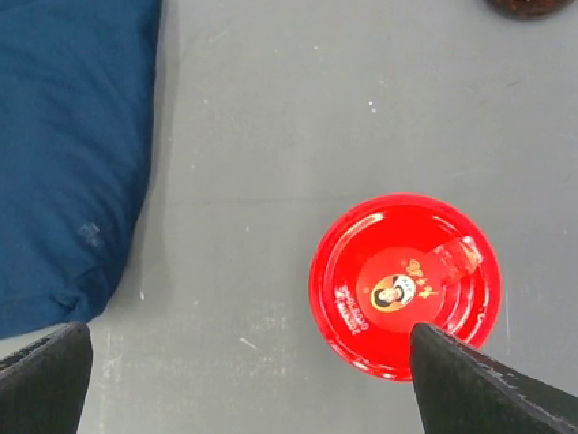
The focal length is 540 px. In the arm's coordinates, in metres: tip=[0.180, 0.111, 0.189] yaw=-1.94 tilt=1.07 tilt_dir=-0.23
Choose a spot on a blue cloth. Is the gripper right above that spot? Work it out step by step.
Blue cloth: at (27, 115)
Going straight down, the gripper lands at: (322, 348)
Gap right in the image: about -0.183 m
Gap up in the image: about 0.146 m
Image right, in the arm's axes = (cos(yaw), sin(yaw)) = (cos(-1.94), sin(-1.94)) = (-0.361, -0.933)
Image up, in the arm's axes = (-sin(yaw), cos(yaw)) = (0.933, -0.361)
Move = gap right * image right + gap up * image up = -0.183 * (-0.361, -0.933) + 0.146 * (0.933, -0.361) = (0.202, 0.118) m
New position = tip + move = (0.180, 0.111) + (0.202, 0.118) = (0.382, 0.229) m
Distance to move = sqrt(0.202^2 + 0.118^2) = 0.234 m
Lined up (within 0.02 m)? 0.234 >= 0.02, so no
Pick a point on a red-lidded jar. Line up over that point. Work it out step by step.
Red-lidded jar: at (404, 261)
Going straight down, the gripper lands at: (322, 348)
Gap right in the image: about 0.044 m
Gap up in the image: about 0.027 m
Image right, in the arm's axes = (cos(yaw), sin(yaw)) = (cos(-1.94), sin(-1.94)) = (-0.361, -0.933)
Image up, in the arm's axes = (-sin(yaw), cos(yaw)) = (0.933, -0.361)
Move = gap right * image right + gap up * image up = 0.044 * (-0.361, -0.933) + 0.027 * (0.933, -0.361) = (0.009, -0.051) m
New position = tip + move = (0.180, 0.111) + (0.009, -0.051) = (0.189, 0.060) m
Distance to move = sqrt(0.009^2 + (-0.051)^2) = 0.052 m
Lined up to begin with (within 0.02 m)? 0.052 >= 0.02, so no
